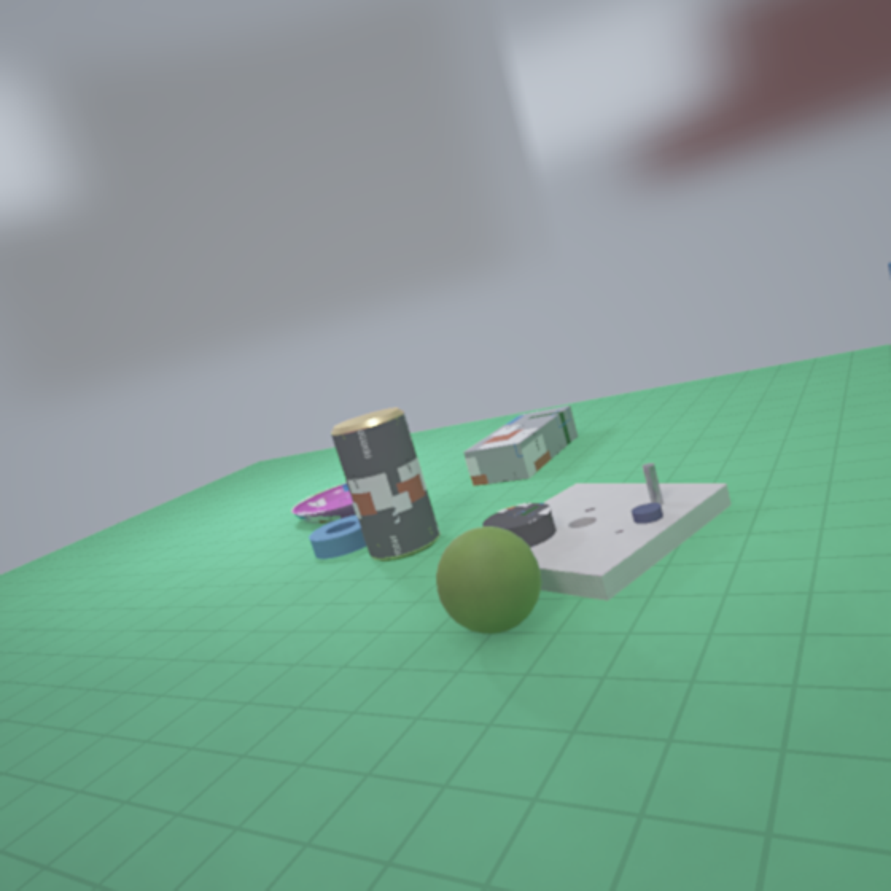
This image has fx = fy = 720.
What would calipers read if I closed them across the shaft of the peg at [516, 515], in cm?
Approx. 5 cm

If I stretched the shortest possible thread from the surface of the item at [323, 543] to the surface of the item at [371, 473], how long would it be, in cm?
Approx. 2 cm

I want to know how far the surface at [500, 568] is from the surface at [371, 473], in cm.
Approx. 22 cm

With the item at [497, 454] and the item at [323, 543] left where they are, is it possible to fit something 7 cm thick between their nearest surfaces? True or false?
True

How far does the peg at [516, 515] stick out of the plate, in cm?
Approx. 2 cm

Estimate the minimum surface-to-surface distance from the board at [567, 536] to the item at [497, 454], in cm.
Approx. 13 cm

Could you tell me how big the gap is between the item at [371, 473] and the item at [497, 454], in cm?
Approx. 13 cm

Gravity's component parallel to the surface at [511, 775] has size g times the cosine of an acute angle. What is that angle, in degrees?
Approx. 90°

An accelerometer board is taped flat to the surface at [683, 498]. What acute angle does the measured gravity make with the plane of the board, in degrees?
Approx. 90°

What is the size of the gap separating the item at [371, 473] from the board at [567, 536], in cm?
Approx. 8 cm

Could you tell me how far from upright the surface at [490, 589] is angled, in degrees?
Approx. 11°

